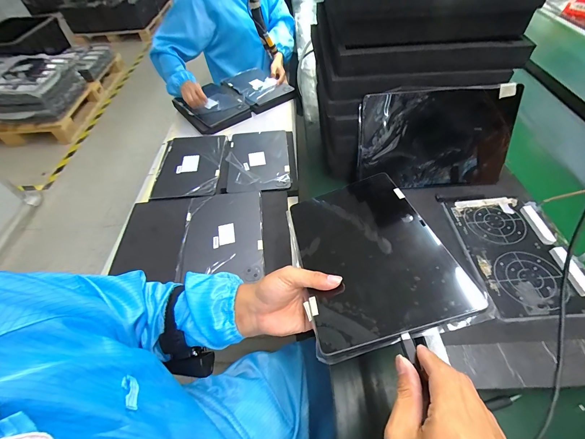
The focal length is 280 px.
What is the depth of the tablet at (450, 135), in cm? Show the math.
Opposite edges: (358, 138), (512, 130)
Real size ≈ 27.6 cm
Apparent size = √((512 - 358)² + (138 - 130)²) = 154 px
Distance from the camera = focal length · real size / apparent size = 280 · 27.6 / 154 = 50.2 cm
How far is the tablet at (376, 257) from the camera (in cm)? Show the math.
Opposite edges: (318, 353), (485, 295)
Real size ≈ 23.0 cm
Apparent size = √((485 - 318)² + (353 - 295)²) = 177 px
Distance from the camera = focal length · real size / apparent size = 280 · 23.0 / 177 = 36.4 cm
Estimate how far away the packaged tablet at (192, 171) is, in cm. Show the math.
Opposite edges: (150, 198), (225, 137)
Real size ≈ 27.2 cm
Apparent size = √((225 - 150)² + (198 - 137)²) = 97 px
Distance from the camera = focal length · real size / apparent size = 280 · 27.2 / 97 = 78.5 cm
